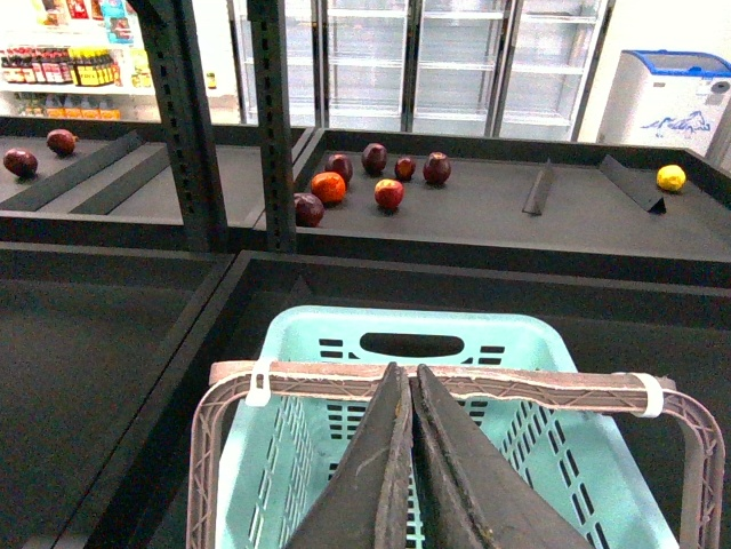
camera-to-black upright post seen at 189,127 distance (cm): 70.5
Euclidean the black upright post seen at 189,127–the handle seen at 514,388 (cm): 65.6
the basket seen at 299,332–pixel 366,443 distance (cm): 39.8
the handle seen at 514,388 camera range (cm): 23.3
